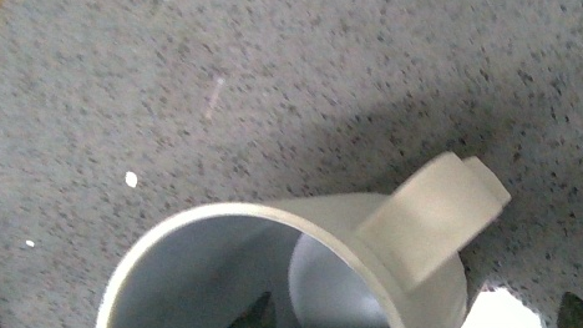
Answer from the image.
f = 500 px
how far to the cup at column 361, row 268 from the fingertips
0.5 in

